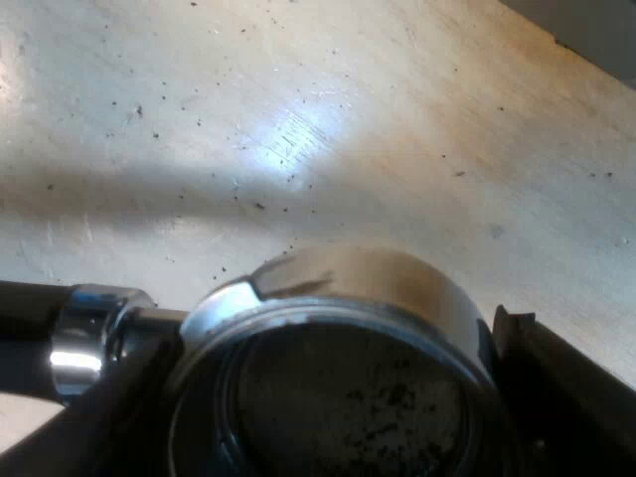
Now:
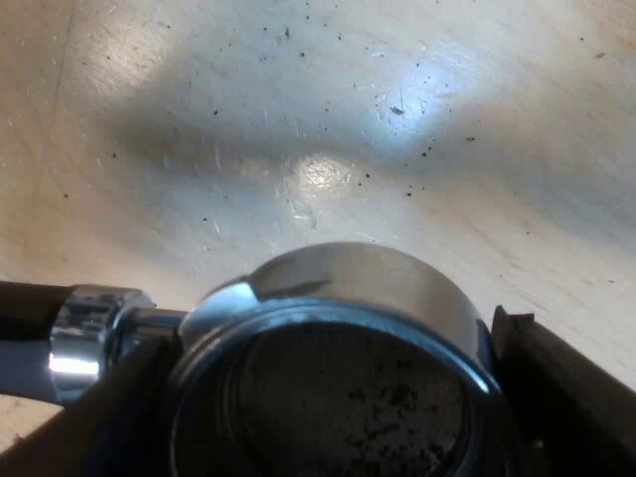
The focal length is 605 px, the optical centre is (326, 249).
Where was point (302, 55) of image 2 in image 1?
[156, 136]
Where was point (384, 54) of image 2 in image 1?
[245, 146]
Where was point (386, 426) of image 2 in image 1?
moved
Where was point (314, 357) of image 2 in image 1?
moved
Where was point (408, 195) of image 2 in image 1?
hidden
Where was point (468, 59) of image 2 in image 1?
[332, 162]
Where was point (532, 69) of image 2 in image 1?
[393, 179]
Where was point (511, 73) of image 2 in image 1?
[373, 180]
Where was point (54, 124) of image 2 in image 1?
out of view
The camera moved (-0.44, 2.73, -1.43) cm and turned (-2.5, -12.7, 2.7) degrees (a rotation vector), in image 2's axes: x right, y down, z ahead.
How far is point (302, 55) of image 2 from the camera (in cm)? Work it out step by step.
Same point in image 1: (156, 136)
Lens distortion: small
Corrected for the turn = (156, 136) rotated by (2.5, 12.7, -2.7) degrees = (288, 118)
Parallax in y = 118 - 55 = 63 px
Pixels from centre = 118 - 249 = -131 px
Depth = (focal length * move down - pixels from centre * move ahead) / parallax = (605 * 2.73 - (-131) * (-1.43)) / 63 = (1651.65 - 187.33) / 63 = 1464.32 / 63 = 23.2 cm
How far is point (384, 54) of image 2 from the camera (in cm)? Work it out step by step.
Same point in image 1: (245, 146)
Lens distortion: small
Corrected for the turn = (245, 146) rotated by (2.5, 12.7, -2.7) degrees = (374, 120)
Parallax in y = 120 - 54 = 66 px
Pixels from centre = 120 - 249 = -129 px
Depth = (focal length * move down - pixels from centre * move ahead) / parallax = (605 * 2.73 - (-129) * (-1.43)) / 66 = (1651.65 - 184.47) / 66 = 1467.18 / 66 = 22.2 cm
